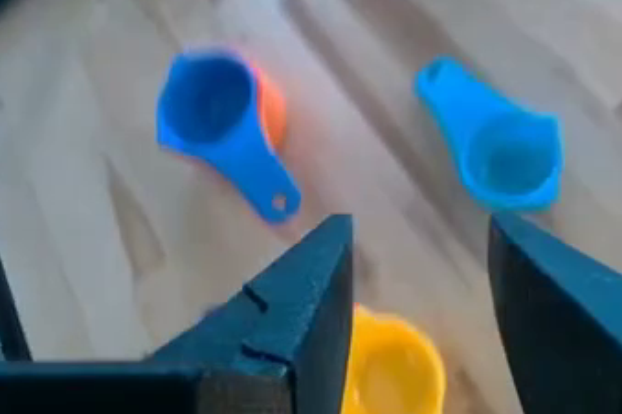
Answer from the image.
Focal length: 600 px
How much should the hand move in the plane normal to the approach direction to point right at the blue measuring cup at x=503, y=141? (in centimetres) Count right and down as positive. +7.3, +8.1
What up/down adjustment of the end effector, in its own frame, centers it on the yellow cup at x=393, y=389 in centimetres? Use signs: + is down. +21.7
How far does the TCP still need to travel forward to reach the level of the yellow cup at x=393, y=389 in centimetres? 18.9
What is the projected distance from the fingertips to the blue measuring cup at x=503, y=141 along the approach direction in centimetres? 25.7
